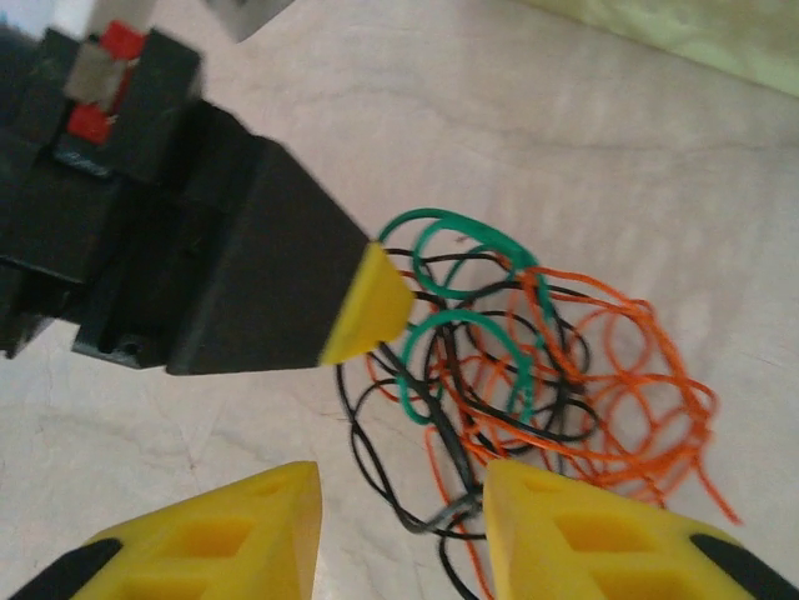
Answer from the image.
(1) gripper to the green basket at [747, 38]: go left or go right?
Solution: right
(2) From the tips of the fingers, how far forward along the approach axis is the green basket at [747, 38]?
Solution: 5.2 in
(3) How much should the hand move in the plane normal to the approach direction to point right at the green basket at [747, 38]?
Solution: right by 4.9 in / up by 3.2 in
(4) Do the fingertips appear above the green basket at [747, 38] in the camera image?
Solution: no
